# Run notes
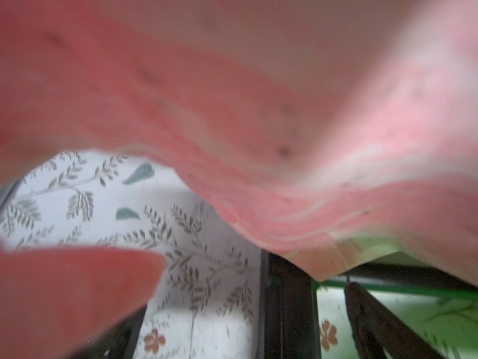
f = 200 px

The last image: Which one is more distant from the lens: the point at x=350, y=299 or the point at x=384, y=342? point at x=350, y=299
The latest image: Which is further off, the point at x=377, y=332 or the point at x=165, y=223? point at x=165, y=223
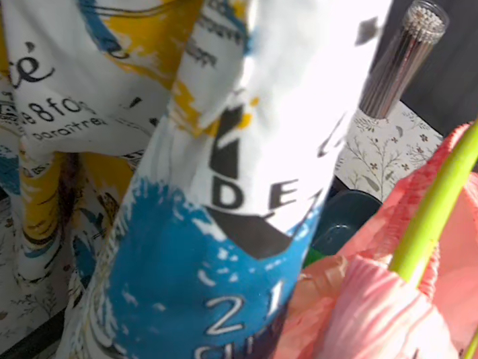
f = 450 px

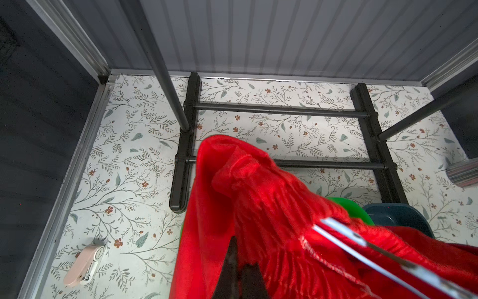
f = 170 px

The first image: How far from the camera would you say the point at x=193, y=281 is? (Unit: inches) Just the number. 6.4
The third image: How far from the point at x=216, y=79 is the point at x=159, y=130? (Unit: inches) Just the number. 9.5
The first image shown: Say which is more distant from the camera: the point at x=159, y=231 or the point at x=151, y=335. point at x=159, y=231
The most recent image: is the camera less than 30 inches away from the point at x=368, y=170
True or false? true
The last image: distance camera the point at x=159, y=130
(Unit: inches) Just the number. 18.8
